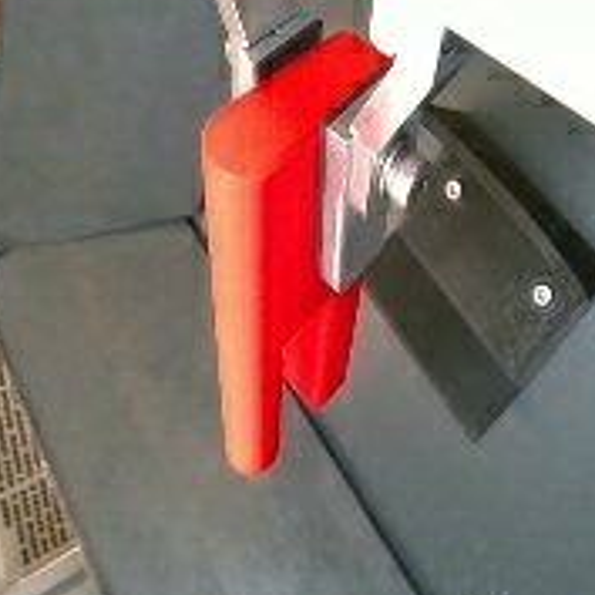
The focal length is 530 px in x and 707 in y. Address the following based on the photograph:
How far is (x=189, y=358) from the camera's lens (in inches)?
19.00

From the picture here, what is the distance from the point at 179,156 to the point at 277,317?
1.265 ft

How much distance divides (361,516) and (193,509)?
5.57 inches

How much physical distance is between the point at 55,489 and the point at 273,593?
213 mm

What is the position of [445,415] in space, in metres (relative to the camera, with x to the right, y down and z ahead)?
(0.108, 0.065, 0.384)

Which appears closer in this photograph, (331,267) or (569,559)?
(331,267)

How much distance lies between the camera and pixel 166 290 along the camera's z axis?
50.7 centimetres

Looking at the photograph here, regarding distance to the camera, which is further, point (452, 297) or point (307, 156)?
point (452, 297)

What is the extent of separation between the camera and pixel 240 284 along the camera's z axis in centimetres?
12.3

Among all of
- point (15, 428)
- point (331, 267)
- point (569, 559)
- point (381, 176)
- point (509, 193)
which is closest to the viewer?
point (381, 176)

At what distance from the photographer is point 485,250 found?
0.34m

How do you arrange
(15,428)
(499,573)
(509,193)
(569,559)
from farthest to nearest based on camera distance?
(15,428) > (499,573) > (569,559) > (509,193)

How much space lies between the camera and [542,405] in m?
0.34

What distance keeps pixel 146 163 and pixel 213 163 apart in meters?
0.41

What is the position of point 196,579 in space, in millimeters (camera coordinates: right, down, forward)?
(-83, 174, 422)

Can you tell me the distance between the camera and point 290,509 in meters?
0.43

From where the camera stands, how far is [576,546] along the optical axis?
1.100ft

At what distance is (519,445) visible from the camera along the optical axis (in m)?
0.35

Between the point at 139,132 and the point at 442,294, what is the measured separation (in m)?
0.29

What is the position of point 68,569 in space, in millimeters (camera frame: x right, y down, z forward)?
(-211, 188, 471)

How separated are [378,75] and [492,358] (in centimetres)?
26.5

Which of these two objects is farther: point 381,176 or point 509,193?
point 509,193

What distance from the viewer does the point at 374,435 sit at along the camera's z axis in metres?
0.42
